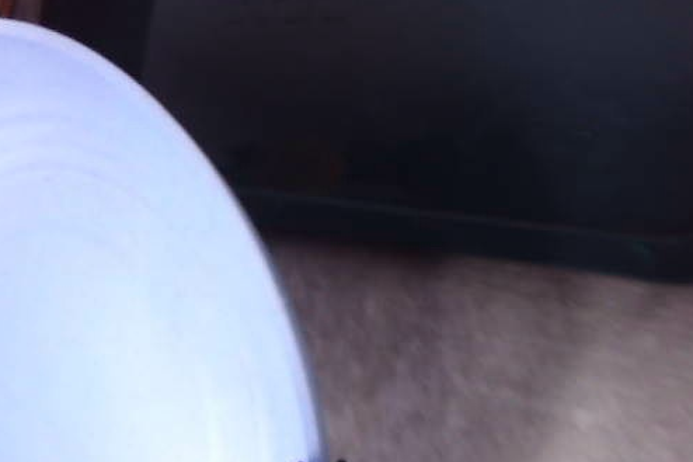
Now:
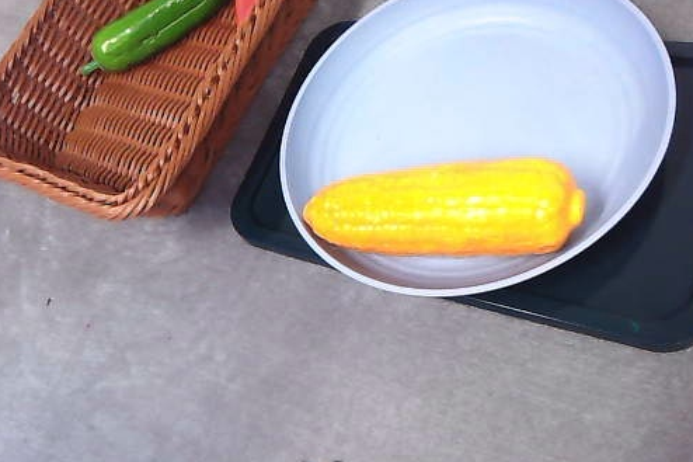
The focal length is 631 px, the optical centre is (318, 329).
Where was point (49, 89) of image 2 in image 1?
out of view
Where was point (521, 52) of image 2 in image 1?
out of view
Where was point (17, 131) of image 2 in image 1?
out of view
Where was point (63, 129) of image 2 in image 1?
out of view
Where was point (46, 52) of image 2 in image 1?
out of view
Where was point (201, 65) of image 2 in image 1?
out of view
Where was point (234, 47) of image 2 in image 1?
out of view
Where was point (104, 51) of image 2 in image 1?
out of view
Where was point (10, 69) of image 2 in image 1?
out of view
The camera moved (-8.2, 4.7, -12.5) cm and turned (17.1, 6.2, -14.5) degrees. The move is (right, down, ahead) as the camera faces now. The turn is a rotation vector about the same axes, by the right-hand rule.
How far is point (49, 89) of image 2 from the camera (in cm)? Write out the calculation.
Match in image 1: out of view, so can't triangulate
Depth ≈ 47.2 cm
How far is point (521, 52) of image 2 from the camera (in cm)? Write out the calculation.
Match in image 1: out of view, so can't triangulate
Depth ≈ 35.8 cm
